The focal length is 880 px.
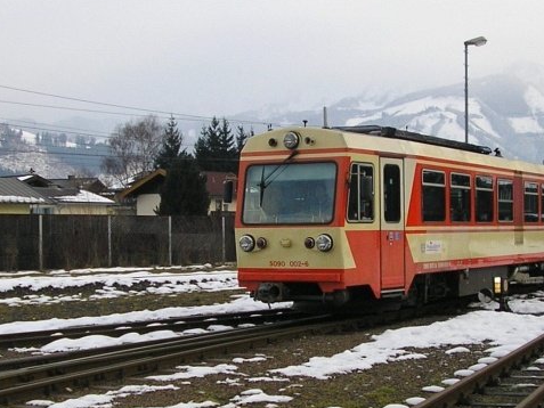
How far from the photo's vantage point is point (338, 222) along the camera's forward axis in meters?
13.7

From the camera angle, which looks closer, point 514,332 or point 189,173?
point 514,332

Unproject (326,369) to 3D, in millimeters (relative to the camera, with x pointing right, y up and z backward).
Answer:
(664, -2014, -10612)

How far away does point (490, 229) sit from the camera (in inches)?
734

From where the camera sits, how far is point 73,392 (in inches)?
364

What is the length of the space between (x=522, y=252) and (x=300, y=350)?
9.94 meters

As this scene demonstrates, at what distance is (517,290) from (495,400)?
15004 millimetres

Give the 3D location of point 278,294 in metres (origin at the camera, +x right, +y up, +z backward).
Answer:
(0.11, -1.51, -14.60)

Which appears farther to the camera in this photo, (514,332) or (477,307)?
(477,307)

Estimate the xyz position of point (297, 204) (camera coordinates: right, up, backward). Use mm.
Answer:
(409, -11, -14332)

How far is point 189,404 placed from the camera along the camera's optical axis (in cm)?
848

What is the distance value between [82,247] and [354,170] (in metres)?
19.2

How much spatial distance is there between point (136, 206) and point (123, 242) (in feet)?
116

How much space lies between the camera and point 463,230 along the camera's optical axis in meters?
17.4

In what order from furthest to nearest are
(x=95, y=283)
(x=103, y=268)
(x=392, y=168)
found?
(x=103, y=268) > (x=95, y=283) > (x=392, y=168)

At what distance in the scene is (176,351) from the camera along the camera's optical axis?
11.9 m

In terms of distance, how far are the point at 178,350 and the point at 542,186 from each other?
12.9m

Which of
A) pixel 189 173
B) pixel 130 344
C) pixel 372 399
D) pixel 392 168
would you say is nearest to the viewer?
pixel 372 399

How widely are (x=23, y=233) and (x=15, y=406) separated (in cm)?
2205

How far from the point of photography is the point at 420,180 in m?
15.8

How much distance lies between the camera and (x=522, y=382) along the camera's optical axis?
31.9 ft

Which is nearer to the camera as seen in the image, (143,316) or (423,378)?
(423,378)

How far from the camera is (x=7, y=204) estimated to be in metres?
61.5
